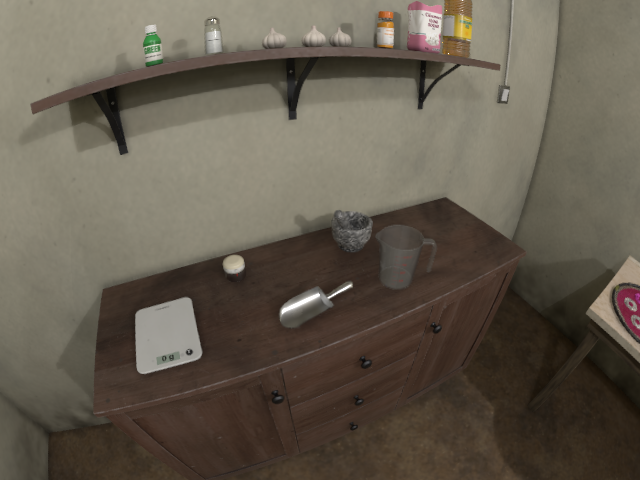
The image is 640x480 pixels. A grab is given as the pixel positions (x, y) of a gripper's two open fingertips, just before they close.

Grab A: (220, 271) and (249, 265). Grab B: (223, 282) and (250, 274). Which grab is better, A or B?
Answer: A

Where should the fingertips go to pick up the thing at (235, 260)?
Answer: [[221, 271], [248, 265]]

